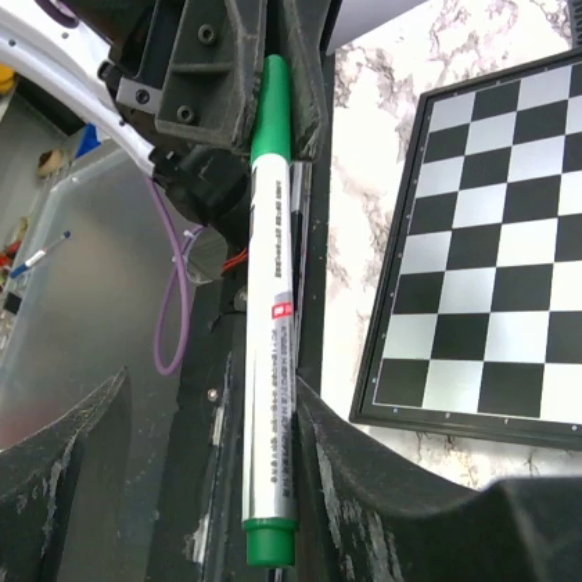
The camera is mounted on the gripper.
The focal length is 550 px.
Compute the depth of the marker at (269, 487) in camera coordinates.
10.4 cm, roughly.
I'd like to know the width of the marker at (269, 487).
Roughly 1.0 cm.
